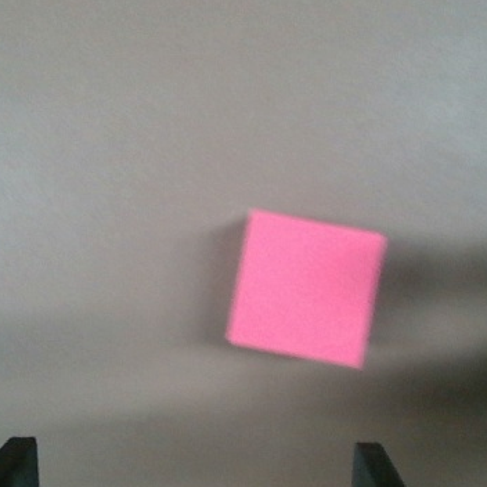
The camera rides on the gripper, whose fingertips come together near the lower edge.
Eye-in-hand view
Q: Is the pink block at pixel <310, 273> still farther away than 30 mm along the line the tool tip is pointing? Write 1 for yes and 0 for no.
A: 1
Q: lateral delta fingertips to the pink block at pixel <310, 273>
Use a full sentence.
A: The lateral move that lines the hand up with the pink block at pixel <310, 273> is 1.8 in right.
